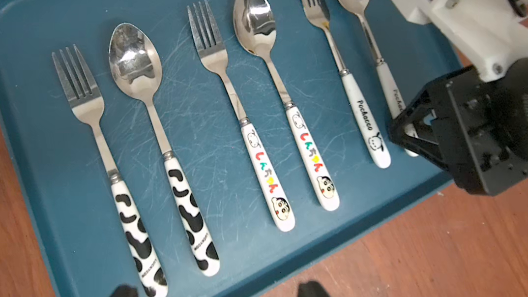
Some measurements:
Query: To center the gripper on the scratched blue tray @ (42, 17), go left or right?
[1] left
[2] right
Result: 1
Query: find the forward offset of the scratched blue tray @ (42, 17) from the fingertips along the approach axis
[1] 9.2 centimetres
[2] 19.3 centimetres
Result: 2
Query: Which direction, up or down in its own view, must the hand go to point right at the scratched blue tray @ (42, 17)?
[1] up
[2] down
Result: 1
